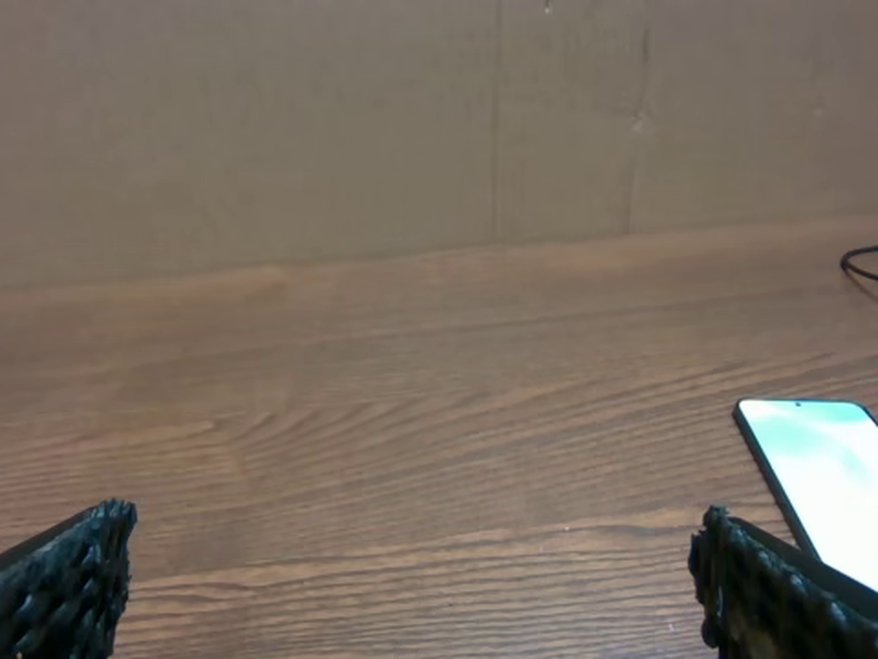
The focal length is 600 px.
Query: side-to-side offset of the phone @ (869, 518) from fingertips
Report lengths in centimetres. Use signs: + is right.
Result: 22.1
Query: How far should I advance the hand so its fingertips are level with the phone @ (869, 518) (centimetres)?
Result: 15.0
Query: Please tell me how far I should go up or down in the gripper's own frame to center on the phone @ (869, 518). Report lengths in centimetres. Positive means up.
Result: -13.9
